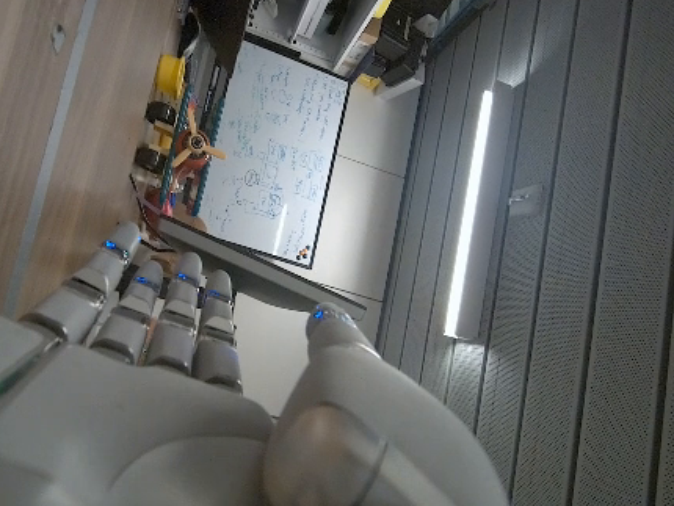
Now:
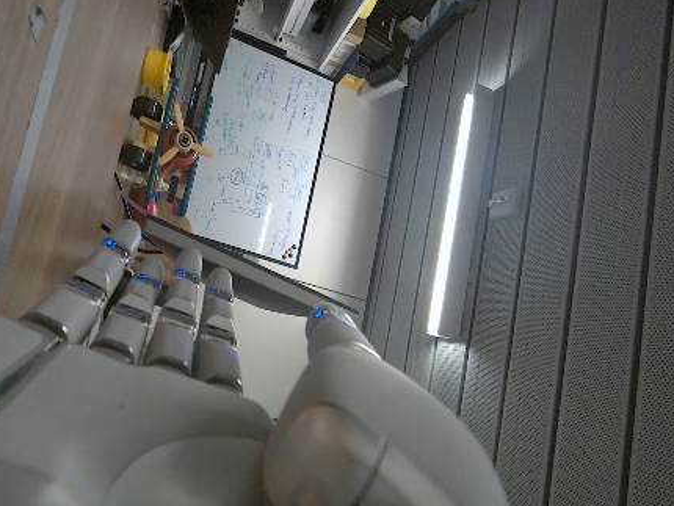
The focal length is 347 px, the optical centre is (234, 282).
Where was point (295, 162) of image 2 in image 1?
[309, 163]
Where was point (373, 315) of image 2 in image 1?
[390, 316]
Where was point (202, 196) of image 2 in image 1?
[217, 197]
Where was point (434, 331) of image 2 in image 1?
[452, 332]
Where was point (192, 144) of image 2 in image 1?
[204, 146]
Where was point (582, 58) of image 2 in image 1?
[606, 51]
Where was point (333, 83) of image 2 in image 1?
[347, 84]
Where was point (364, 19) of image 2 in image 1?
[379, 19]
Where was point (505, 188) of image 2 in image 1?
[525, 186]
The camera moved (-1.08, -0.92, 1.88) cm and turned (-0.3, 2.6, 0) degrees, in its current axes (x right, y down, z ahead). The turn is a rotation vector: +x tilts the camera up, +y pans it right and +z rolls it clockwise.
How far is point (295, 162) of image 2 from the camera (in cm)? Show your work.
In image 1: (309, 163)
Lens distortion: small, but non-square pixels can throw off triangulation
Depth ~ 218.1 cm
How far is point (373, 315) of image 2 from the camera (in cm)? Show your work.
In image 1: (390, 316)
Lens distortion: small
With the camera's turn undone = (390, 316) rotated by (0.3, -2.6, 0) degrees = (371, 314)
Shift in x = 371 - 373 = -2 px, too small to triangulate
Depth ~ 234.0 cm
